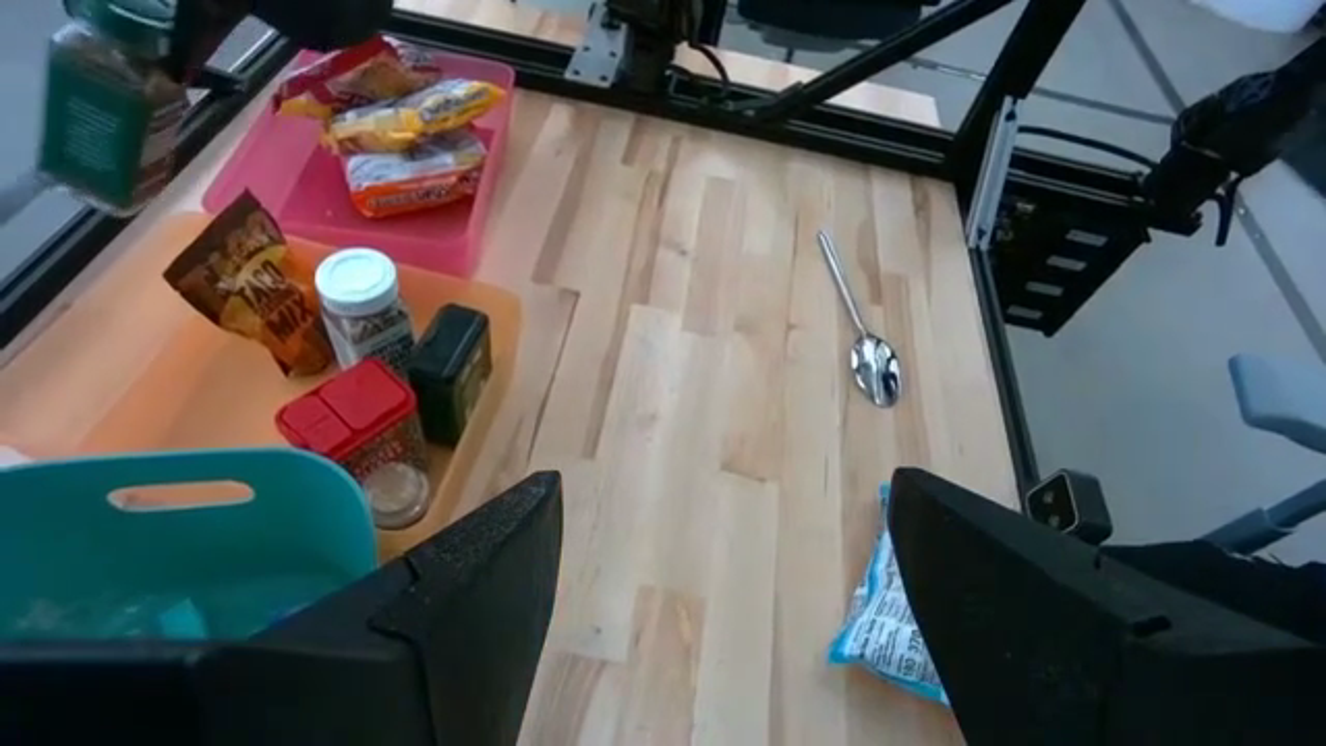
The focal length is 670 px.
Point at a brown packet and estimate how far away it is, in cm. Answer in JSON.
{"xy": [251, 280], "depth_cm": 41.5}
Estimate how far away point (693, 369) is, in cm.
53.2
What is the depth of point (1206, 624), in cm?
6.0
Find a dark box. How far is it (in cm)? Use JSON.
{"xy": [448, 371], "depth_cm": 39.3}
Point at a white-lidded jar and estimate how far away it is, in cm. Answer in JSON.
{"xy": [361, 301], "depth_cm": 38.4}
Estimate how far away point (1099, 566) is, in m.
0.07
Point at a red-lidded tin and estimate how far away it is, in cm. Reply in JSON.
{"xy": [353, 423], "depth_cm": 36.5}
